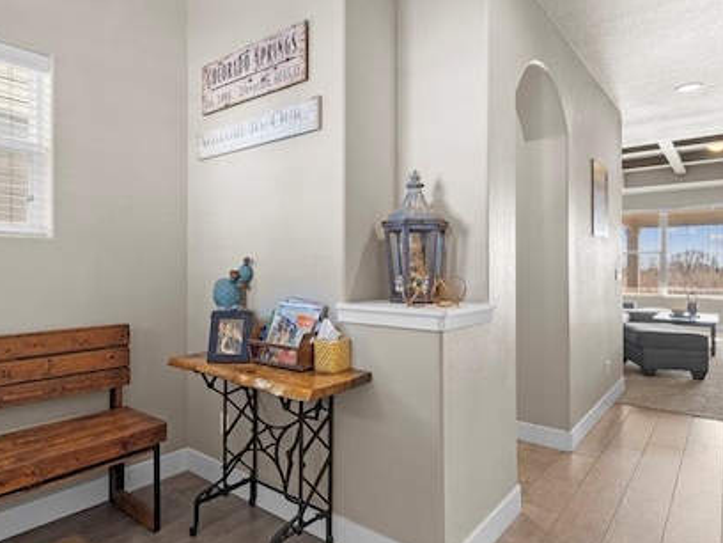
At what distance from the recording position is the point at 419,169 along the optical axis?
246cm

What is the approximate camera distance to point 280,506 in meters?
2.39

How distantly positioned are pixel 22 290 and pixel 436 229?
6.38 feet

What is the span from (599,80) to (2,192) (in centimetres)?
441

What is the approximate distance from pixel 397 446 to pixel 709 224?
10.0 m

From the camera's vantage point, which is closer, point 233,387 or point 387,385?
point 387,385

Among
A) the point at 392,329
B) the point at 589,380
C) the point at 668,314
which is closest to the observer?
the point at 392,329

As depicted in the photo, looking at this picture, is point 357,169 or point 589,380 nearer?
point 357,169

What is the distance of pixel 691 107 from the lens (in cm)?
518

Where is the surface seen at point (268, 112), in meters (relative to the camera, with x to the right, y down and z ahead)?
(-0.49, -0.81, 2.47)

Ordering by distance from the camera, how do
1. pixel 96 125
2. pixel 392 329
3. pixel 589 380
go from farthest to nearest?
pixel 589 380 → pixel 96 125 → pixel 392 329

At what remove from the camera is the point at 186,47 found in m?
2.88

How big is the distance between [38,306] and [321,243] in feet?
4.60

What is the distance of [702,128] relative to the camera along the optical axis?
6058 mm

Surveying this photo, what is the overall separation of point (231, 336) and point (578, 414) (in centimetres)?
261

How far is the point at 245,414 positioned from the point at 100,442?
75 cm

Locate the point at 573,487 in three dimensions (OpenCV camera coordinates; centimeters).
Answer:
(117, 121, 291)

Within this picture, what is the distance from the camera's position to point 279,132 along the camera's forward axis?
2.41 metres

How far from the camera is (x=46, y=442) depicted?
1.95 metres

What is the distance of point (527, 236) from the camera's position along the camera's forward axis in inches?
142

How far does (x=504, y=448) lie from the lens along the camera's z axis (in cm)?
246

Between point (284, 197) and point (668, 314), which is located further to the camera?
point (668, 314)

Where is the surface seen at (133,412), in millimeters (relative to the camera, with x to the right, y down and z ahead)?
(-1169, 721, 2368)
